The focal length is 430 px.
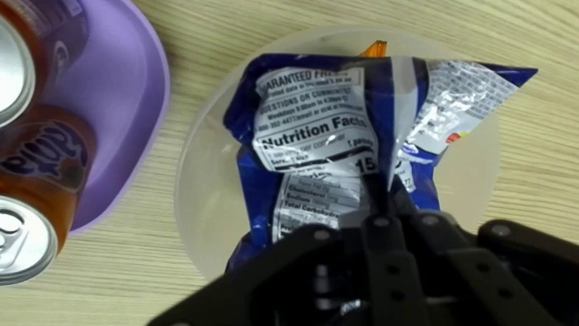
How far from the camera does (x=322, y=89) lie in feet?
0.502

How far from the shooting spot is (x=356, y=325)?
90 millimetres

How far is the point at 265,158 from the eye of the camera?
157mm

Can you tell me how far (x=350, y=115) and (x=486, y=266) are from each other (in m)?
0.070

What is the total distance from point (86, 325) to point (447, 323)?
0.365 meters

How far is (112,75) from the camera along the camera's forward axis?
0.279m

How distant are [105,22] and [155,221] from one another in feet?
0.494

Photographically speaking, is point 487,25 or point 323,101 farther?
point 487,25

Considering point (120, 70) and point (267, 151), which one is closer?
point (267, 151)

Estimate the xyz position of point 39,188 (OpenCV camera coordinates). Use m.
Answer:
(-0.117, 0.012, 0.205)

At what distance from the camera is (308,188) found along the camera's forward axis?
6.29 inches

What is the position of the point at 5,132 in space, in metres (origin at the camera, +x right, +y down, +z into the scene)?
(-0.152, -0.016, 0.236)

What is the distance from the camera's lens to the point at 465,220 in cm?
30.3

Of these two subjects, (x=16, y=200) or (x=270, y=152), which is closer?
(x=270, y=152)

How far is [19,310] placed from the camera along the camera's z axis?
357 mm

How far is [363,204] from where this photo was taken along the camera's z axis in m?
0.150

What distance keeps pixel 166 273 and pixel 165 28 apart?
0.654 ft
